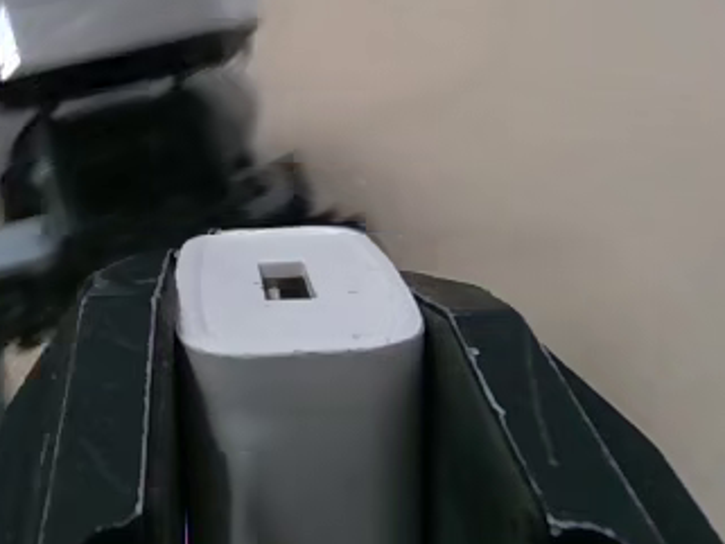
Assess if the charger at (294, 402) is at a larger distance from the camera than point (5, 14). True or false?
false
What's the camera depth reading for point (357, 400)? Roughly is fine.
~75 mm
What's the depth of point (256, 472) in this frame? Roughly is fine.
~75 mm
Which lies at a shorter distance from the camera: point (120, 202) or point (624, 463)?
point (624, 463)
